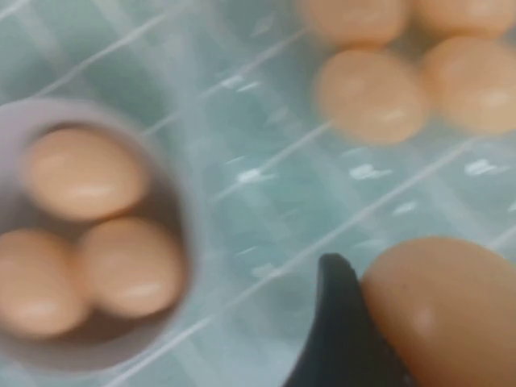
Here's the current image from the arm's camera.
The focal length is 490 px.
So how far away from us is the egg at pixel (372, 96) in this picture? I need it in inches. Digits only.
8

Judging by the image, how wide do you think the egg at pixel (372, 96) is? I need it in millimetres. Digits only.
49

